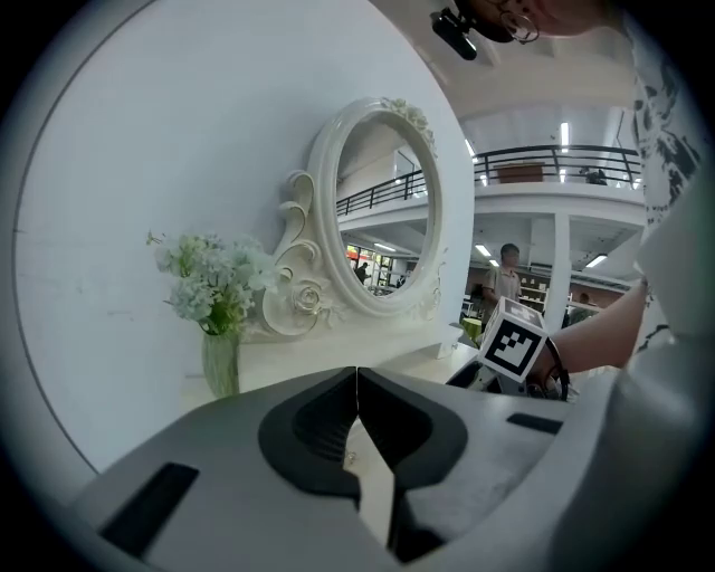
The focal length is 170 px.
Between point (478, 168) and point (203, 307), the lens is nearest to point (203, 307).
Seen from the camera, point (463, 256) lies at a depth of 35.4 inches.
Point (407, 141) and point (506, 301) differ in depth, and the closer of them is point (506, 301).
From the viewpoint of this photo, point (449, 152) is 25.0 inches away.
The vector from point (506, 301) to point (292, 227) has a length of 14.2 inches.
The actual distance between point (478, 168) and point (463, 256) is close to 130.6 inches.
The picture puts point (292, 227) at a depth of 11.4 inches.
